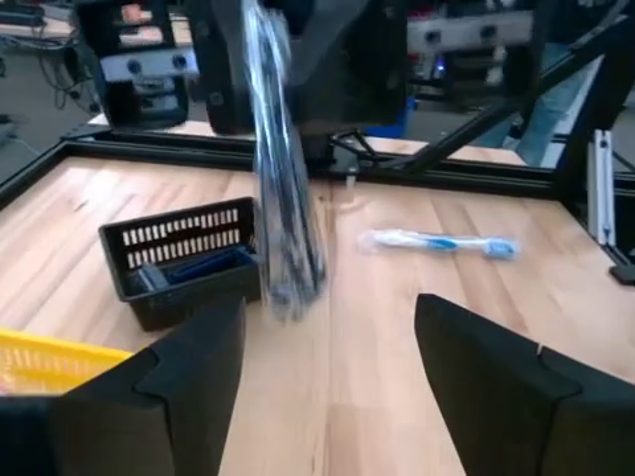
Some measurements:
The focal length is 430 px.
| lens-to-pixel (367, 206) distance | 56.7 cm. |
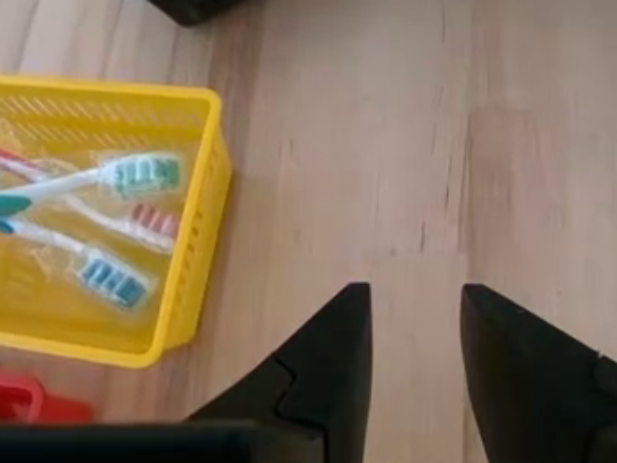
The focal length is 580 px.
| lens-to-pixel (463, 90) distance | 27.9 cm. |
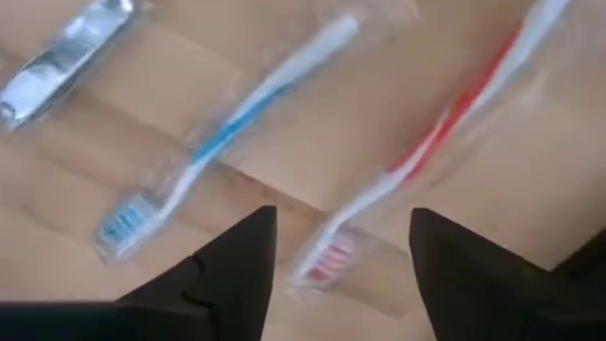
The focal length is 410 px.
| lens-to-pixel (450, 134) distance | 16.0 cm. |
